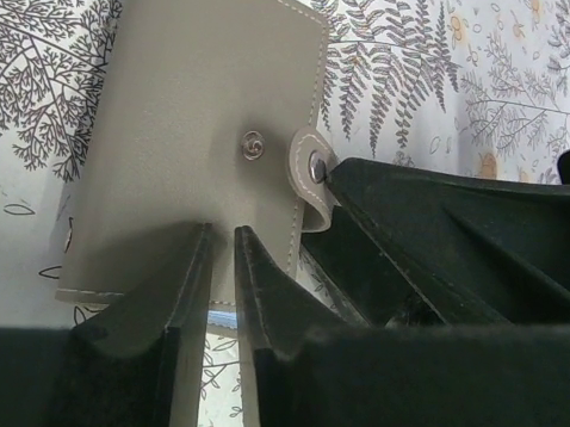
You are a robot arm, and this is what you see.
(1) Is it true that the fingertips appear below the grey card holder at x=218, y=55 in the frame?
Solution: yes
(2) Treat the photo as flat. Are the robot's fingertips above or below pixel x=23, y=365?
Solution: above
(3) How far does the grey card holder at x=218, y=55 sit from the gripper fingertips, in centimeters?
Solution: 5.7
